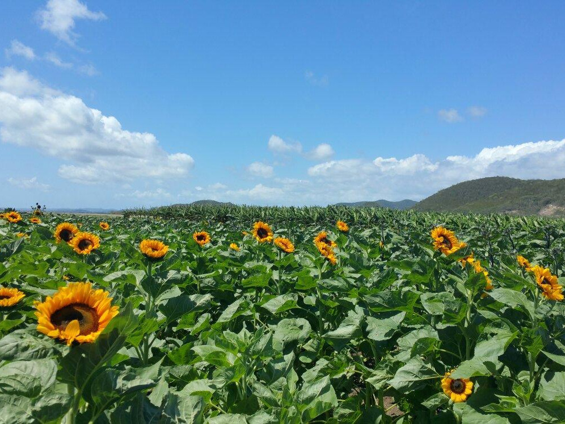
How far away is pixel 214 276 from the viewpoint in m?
3.22

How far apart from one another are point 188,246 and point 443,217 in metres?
22.6

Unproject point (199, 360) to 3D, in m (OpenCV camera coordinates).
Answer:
(-0.43, 0.77, 1.96)

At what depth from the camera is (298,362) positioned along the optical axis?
2.54m

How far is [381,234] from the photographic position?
7.17 metres

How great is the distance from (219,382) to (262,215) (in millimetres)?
29162

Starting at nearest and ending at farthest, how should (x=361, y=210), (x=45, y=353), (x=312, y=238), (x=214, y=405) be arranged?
(x=45, y=353)
(x=214, y=405)
(x=312, y=238)
(x=361, y=210)

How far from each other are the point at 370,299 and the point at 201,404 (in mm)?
1345

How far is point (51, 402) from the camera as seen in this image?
2.98 feet

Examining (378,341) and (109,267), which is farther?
(109,267)

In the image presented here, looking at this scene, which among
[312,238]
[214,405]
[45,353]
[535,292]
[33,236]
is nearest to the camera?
[45,353]

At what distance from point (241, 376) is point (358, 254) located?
1.86 metres

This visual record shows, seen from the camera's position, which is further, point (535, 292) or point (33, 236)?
point (33, 236)

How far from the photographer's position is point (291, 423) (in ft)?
4.55

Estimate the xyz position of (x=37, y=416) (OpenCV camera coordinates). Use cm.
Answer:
(-59, 49, 90)

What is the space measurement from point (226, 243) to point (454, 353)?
3805mm

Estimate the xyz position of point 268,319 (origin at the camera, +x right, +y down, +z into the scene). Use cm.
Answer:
(-11, 87, 301)

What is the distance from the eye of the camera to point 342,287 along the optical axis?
2641mm

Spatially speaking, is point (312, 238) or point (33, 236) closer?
point (33, 236)

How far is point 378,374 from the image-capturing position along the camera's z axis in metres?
2.09

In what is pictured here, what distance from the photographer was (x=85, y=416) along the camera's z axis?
3.63ft

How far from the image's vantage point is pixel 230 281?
10.9 feet

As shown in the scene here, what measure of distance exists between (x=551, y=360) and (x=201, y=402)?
1.67 m
